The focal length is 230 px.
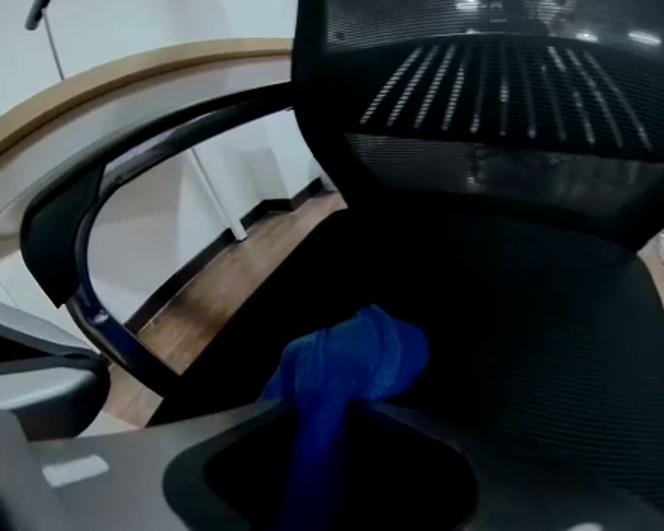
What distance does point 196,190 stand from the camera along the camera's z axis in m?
1.214

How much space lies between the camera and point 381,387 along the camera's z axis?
4.12 inches

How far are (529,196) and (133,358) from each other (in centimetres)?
47.6

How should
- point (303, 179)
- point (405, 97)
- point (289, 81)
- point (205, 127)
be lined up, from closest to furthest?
point (205, 127) → point (405, 97) → point (289, 81) → point (303, 179)

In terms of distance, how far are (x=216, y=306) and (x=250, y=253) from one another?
0.410 meters

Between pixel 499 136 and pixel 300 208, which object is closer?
pixel 499 136

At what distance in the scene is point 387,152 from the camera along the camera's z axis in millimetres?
282

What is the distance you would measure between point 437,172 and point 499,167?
7.7 cm

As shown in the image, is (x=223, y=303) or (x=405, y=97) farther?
(x=223, y=303)

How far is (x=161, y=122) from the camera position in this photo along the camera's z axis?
15.6cm

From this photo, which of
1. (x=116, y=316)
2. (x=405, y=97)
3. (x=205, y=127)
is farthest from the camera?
(x=116, y=316)

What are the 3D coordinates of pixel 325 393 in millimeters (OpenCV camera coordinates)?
(-3, 57, 91)

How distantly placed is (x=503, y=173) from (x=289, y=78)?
29.5 cm

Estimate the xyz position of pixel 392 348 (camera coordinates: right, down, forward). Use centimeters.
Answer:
(3.4, 4.6, 11.9)

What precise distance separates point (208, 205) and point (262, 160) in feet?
1.518

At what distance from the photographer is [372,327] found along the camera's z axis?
4.92 inches

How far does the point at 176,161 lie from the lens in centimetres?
106.8

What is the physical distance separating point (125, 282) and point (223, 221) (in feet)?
2.283

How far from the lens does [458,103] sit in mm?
207

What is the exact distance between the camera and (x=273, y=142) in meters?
1.339

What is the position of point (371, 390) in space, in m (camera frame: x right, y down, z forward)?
(0.020, 0.061, 0.100)

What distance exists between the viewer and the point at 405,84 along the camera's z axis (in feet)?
0.718
